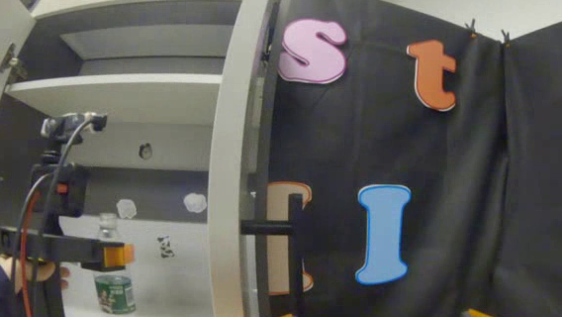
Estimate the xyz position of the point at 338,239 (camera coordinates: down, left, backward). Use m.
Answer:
(0.236, -0.144, -0.782)

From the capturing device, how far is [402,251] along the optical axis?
801 mm

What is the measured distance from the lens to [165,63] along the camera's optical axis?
25.87 inches

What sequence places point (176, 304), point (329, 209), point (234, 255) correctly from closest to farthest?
1. point (234, 255)
2. point (176, 304)
3. point (329, 209)

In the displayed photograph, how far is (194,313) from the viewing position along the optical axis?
62.1cm

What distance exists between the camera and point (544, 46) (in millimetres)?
699

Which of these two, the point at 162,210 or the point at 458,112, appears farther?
the point at 458,112

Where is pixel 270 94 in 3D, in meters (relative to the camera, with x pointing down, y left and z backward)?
(-0.094, 0.017, -0.411)

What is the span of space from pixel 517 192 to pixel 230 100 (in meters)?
0.960

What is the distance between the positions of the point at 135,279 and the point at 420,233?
76.5 centimetres

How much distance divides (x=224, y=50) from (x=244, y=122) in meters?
0.520

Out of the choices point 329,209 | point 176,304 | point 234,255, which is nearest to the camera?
point 234,255

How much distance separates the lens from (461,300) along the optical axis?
78.8 cm

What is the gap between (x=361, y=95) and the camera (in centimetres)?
81.2

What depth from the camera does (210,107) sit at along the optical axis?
51.4 cm

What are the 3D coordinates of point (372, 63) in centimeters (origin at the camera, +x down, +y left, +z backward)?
(-30.5, -24.0, -82.6)

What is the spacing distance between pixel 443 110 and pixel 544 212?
464 millimetres

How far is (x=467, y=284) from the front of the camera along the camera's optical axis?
79.0 centimetres

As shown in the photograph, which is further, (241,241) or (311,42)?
(311,42)

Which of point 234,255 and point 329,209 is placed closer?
point 234,255

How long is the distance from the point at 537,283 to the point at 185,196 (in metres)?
0.978

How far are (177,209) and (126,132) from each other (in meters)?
0.224

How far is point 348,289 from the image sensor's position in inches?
30.97
